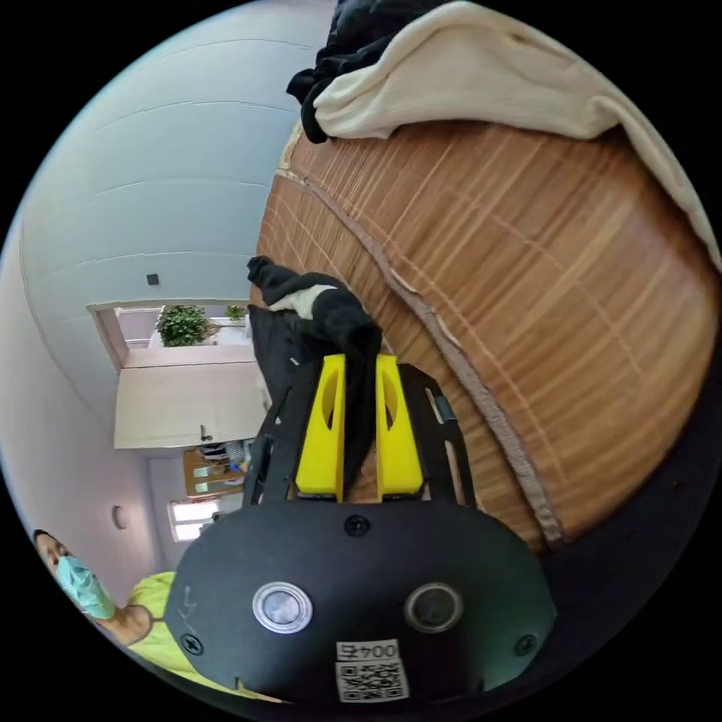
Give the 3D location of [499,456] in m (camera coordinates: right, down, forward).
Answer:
(0.106, 0.068, 0.135)

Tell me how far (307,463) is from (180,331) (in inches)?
120.77

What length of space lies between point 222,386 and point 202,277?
3.725ft

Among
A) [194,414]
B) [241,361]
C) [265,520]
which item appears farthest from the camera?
[241,361]

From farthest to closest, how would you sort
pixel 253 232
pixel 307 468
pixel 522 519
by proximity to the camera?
pixel 253 232 → pixel 522 519 → pixel 307 468

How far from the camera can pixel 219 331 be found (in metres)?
2.716

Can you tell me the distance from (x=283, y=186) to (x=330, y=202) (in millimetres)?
468

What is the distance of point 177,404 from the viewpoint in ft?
5.173

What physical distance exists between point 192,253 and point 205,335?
70.32 inches

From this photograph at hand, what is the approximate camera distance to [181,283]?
1181 millimetres

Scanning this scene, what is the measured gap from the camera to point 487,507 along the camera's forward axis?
0.460 ft

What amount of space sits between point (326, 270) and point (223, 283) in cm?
155.8

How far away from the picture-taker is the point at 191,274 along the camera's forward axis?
1175 millimetres

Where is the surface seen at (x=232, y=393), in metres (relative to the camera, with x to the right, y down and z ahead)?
(-1.341, 0.265, 1.933)

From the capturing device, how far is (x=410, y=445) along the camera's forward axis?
0.236ft

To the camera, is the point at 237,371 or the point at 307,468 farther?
the point at 237,371

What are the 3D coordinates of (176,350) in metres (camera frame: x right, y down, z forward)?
(-2.123, -0.194, 1.850)

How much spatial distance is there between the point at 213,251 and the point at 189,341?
1.689 meters

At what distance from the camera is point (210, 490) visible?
2971 mm

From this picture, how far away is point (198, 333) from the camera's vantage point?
2305mm

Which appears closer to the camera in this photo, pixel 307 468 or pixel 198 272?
pixel 307 468

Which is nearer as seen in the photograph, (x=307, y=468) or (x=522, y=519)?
(x=307, y=468)

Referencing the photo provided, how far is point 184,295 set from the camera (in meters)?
1.267
